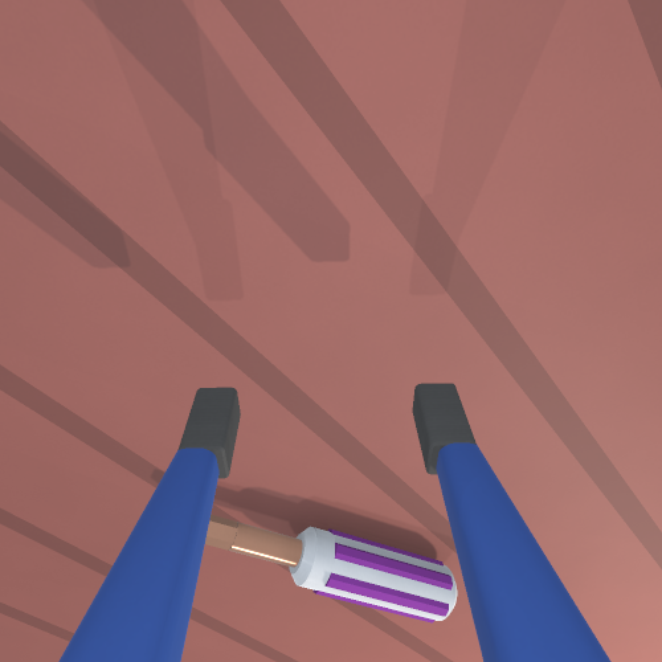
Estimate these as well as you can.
- depth from camera for the screwdriver @ (x=347, y=568)
In mm, please.
- 163 mm.
- depth from camera for point (x=94, y=50)
In mm, please.
- 90 mm.
- depth from camera for point (x=162, y=318)
In mm, please.
- 124 mm.
- depth from camera for point (x=228, y=571)
In mm, please.
- 192 mm.
- depth from camera for point (x=622, y=426)
In mm, please.
- 151 mm.
- depth from camera for point (x=393, y=536)
In mm, please.
- 181 mm.
- Does point (x=358, y=448) fall at a range of less than 100 mm from the camera?
- No.
